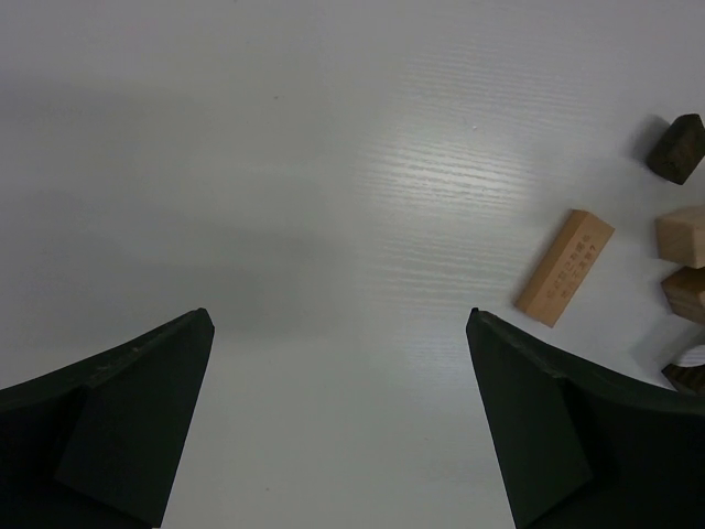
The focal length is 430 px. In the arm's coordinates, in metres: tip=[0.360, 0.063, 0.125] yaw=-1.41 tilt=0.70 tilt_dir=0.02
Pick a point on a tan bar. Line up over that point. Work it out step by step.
Tan bar: pixel (564, 268)
Spot straight below the gripper: (322, 262)
Error right in the image: about 0.153 m
Error up in the image: about -0.007 m
Image right, in the arm's axes = (cos(yaw), sin(yaw)) = (cos(-1.41), sin(-1.41)) = (0.160, -0.987)
Image up, in the arm's axes = (-sin(yaw), cos(yaw)) = (0.987, 0.160)
Move = error right * image right + error up * image up = 0.153 * (0.160, -0.987) + (-0.007) * (0.987, 0.160) = (0.018, -0.152) m
New position = tip + move = (0.360, 0.063) + (0.018, -0.152) = (0.378, -0.089) m
Length of the move = sqrt(0.018^2 + (-0.152)^2) = 0.153 m
Lined up already (within 0.02 m)? 0.153 >= 0.02, so no
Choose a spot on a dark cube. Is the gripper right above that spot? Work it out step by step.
Dark cube: pixel (675, 148)
Spot straight below the gripper: (322, 262)
Error right in the image: about 0.215 m
Error up in the image: about 0.068 m
Image right, in the arm's axes = (cos(yaw), sin(yaw)) = (cos(-1.41), sin(-1.41)) = (0.160, -0.987)
Image up, in the arm's axes = (-sin(yaw), cos(yaw)) = (0.987, 0.160)
Move = error right * image right + error up * image up = 0.215 * (0.160, -0.987) + 0.068 * (0.987, 0.160) = (0.102, -0.201) m
New position = tip + move = (0.360, 0.063) + (0.102, -0.201) = (0.462, -0.138) m
Length of the move = sqrt(0.102^2 + (-0.201)^2) = 0.225 m
Lined up (within 0.02 m)? 0.225 >= 0.02, so no
